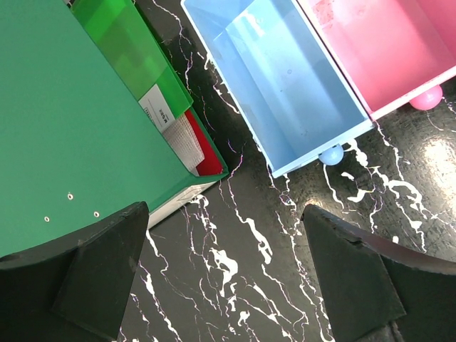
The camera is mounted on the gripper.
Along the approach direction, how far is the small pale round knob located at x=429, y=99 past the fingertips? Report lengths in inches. 3.1 inches.
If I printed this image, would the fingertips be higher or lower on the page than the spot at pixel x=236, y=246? Higher.
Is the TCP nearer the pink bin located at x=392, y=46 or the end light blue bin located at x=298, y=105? The end light blue bin.
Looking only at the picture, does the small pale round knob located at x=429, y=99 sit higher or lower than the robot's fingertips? Higher.
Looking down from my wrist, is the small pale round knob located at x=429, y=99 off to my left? Nope.
